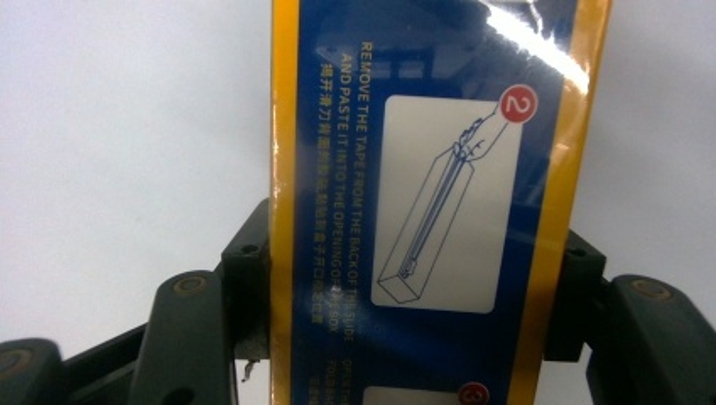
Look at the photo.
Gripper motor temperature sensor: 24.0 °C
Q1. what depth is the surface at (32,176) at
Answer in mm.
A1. 134

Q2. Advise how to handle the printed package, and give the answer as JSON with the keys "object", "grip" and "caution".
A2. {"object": "blue and yellow package", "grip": "hold it by its two long sides", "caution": "squeeze gently, as the glossy surface may be slippery and the package could be crushed"}

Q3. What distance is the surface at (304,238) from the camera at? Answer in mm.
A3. 72

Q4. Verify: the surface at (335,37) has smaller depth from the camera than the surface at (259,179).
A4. Yes.

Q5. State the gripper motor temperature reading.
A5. 24.0 °C

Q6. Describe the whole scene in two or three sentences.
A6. A shiny blue package with yellow-orange edges is held between the dark jaws of a gripper. Its printed face shows instruction text in English and Chinese beside a line drawing on a white panel, with numbered red circles. The background is a plain, pale surface.

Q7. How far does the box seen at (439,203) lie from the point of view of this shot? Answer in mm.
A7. 69

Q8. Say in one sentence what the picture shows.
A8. The picture shows a gripper with dark jaws holding a glossy blue and yellow package printed with step-by-step instructions.

